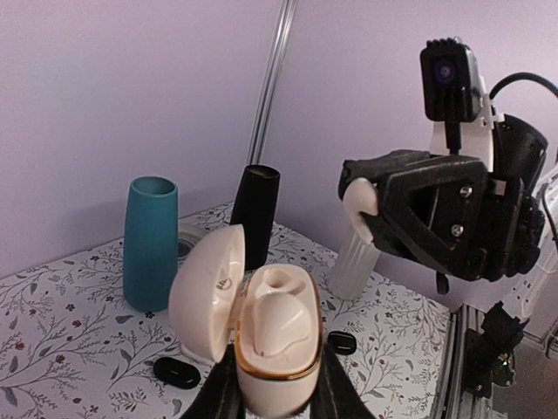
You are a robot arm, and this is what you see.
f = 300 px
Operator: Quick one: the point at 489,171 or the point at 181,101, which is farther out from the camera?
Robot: point at 181,101
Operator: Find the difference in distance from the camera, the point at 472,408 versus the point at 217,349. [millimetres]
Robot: 295
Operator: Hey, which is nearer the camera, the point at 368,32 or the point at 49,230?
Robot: point at 49,230
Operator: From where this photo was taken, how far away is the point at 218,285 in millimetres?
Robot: 68
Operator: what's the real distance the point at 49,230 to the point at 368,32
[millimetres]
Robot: 857
